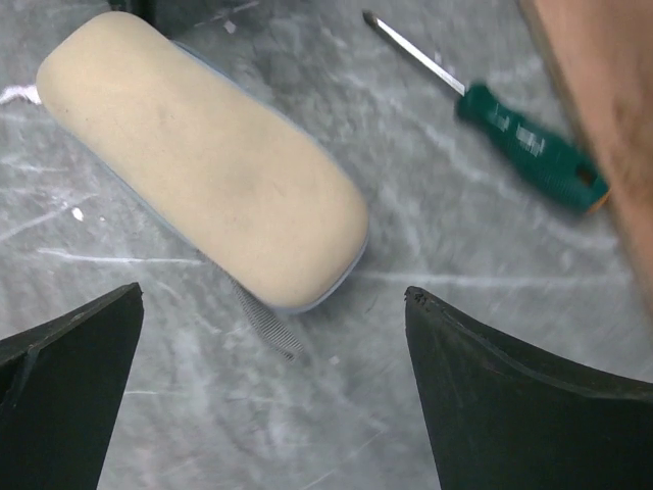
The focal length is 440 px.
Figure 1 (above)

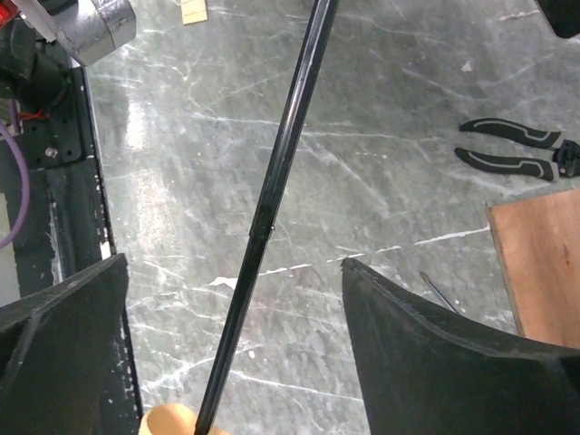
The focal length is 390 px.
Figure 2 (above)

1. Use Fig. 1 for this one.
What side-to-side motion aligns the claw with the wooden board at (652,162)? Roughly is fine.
right: 193 mm
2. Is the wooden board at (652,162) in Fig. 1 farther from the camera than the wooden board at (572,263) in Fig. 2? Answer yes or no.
no
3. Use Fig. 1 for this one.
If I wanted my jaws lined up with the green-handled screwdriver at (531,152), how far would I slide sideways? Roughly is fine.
right: 128 mm
